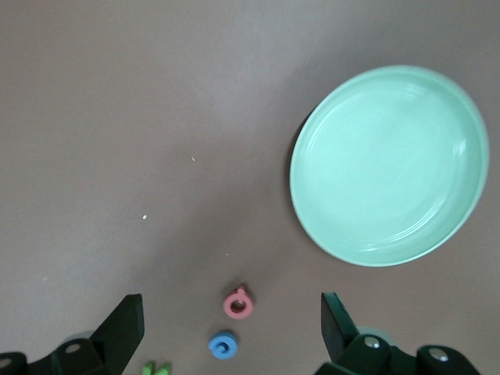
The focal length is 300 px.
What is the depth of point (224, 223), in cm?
32.6
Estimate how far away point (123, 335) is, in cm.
12.6
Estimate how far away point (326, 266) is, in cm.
34.3
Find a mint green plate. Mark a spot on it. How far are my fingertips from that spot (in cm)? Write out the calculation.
Where the fingertips would meet: pixel (231, 298), depth ≈ 16.4 cm
Mint green plate: pixel (389, 168), depth ≈ 31.8 cm
Ahead = object depth - fingertip depth = 31.8 - 16.4 = 15.4 cm
Right of the fingertips ≈ 15.6 cm
Down from the fingertips ≈ -8.1 cm
Straight-line distance = √(ahead² + right² + down²) = √(15.4² + 15.6² + (-8.1)²) = 23.4 cm
